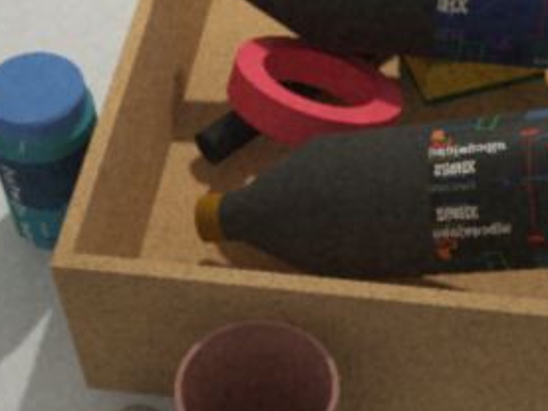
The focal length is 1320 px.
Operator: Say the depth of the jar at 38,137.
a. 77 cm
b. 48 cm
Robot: a
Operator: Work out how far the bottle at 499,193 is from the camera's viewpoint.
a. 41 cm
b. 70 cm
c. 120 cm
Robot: b
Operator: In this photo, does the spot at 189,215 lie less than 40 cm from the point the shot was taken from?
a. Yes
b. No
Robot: b
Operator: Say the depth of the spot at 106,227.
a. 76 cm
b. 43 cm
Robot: a
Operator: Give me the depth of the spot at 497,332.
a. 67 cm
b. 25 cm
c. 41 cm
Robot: a
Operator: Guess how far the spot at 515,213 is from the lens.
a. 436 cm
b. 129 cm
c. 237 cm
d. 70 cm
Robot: d
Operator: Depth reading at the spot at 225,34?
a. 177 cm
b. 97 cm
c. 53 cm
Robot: b
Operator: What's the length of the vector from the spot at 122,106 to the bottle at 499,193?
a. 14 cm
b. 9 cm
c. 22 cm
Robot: c
